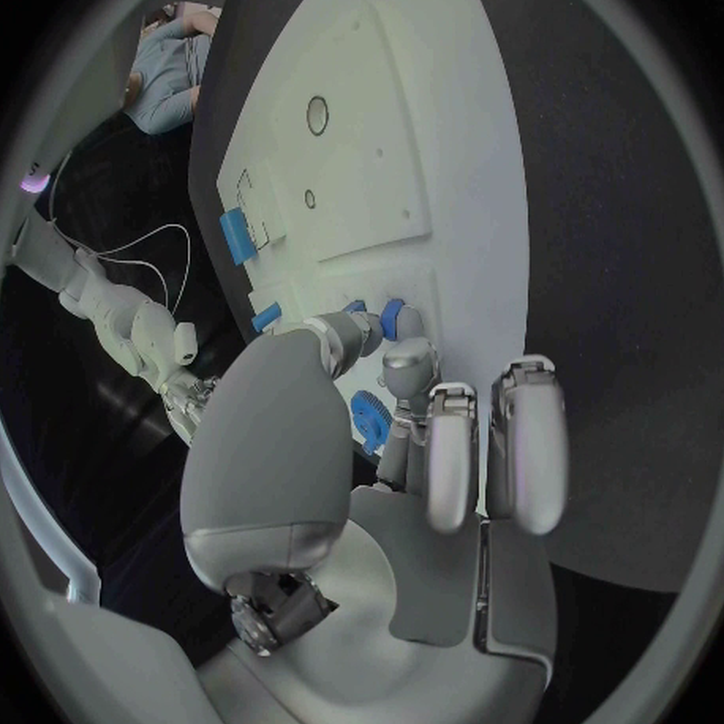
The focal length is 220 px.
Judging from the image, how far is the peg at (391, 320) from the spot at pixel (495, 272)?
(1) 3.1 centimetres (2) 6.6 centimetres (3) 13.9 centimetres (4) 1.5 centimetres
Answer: 2
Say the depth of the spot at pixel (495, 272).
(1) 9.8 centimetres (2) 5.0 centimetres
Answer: 1
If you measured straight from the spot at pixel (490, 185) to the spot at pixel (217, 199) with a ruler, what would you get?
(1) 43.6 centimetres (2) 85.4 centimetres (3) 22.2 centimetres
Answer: 1
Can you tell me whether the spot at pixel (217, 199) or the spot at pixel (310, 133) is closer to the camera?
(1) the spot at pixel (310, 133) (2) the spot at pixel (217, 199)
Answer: 1
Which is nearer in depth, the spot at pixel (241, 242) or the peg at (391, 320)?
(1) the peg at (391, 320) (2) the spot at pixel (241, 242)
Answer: 1
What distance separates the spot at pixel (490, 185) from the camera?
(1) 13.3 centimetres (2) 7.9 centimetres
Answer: 2
